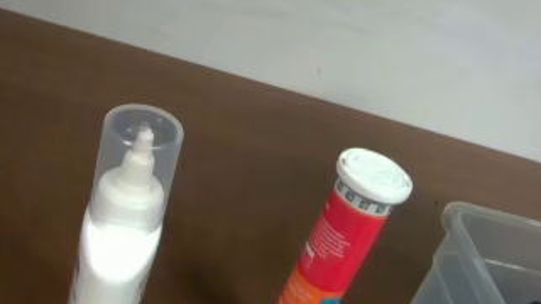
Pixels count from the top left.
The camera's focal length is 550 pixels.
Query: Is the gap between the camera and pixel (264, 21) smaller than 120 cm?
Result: yes
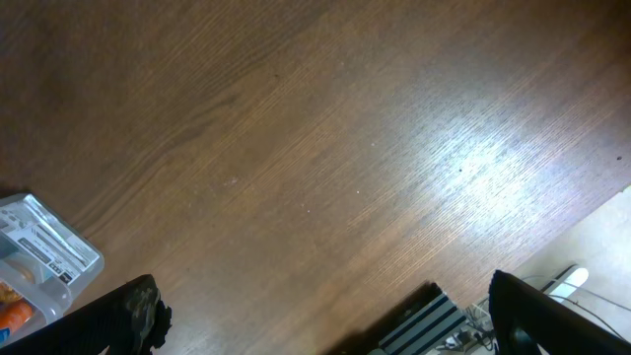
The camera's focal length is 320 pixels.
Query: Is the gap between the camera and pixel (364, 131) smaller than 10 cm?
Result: no
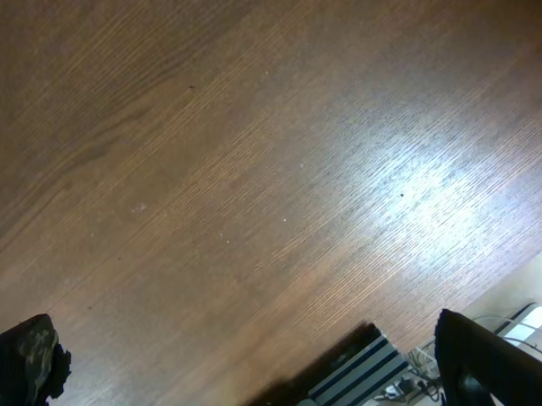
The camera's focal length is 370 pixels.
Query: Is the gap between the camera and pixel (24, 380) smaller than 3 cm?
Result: no
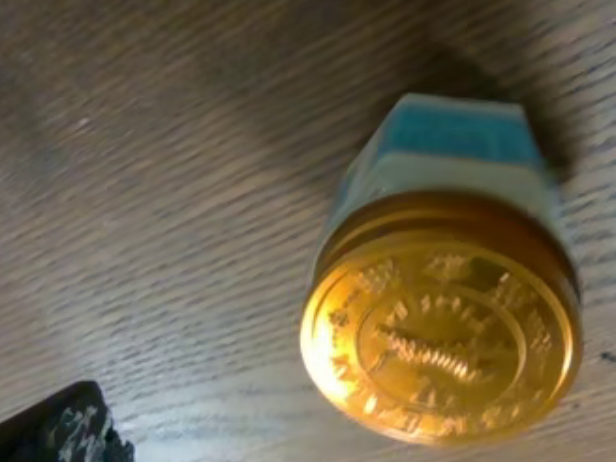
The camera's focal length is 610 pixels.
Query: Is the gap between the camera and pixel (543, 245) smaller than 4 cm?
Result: no
